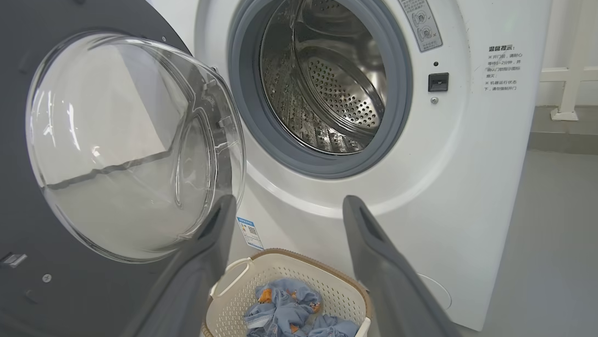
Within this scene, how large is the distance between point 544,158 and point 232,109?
96.1 centimetres

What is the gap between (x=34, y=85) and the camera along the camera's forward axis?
0.19 m

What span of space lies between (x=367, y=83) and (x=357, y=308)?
0.49 m

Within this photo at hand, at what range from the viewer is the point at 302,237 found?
0.58 metres

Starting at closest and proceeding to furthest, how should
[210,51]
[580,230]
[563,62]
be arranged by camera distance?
[210,51] < [580,230] < [563,62]

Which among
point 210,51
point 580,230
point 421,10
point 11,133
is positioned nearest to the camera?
point 11,133

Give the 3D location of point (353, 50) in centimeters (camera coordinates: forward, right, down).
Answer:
(62.0, 12.5, -27.1)

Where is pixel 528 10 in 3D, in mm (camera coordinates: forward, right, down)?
(230, 196, -135)

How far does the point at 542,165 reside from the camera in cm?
81.7

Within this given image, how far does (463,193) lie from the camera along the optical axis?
0.35 metres

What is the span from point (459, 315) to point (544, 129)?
27.77 inches

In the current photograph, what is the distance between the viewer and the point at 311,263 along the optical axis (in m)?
0.52

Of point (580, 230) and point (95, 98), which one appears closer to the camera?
point (95, 98)

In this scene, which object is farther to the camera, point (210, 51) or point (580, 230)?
point (580, 230)

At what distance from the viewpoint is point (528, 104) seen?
10.44 inches

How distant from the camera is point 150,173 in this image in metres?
0.28

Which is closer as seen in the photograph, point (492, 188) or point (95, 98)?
point (95, 98)

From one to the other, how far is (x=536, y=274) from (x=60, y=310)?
0.75 metres

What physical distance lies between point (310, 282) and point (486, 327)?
0.31 m

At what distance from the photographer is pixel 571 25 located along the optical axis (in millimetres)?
736

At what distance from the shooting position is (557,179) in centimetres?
75.4

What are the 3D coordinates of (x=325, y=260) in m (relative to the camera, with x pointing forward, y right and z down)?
(0.581, 0.053, 0.194)

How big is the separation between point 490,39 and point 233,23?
338 millimetres
